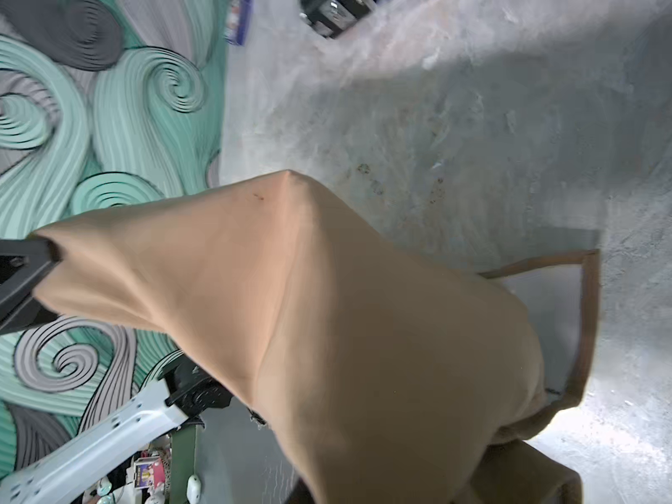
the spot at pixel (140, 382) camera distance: 703 mm
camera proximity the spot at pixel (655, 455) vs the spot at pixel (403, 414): the spot at pixel (403, 414)
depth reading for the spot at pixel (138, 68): 609 mm
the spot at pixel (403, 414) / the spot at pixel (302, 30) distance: 572 mm
